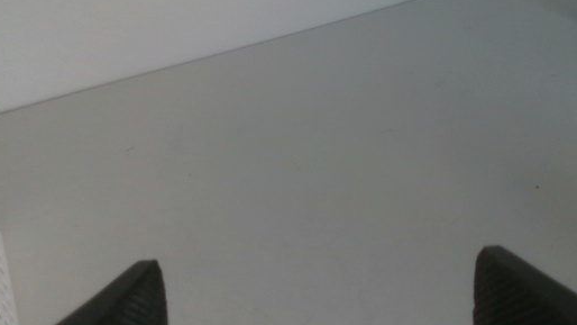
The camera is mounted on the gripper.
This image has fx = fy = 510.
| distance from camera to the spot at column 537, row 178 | 48.5 cm |
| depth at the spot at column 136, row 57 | 59.5 cm |
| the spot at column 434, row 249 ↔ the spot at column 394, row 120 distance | 16.4 cm |
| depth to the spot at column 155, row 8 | 56.0 cm |
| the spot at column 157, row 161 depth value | 52.6 cm |
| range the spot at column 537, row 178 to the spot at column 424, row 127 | 12.2 cm |
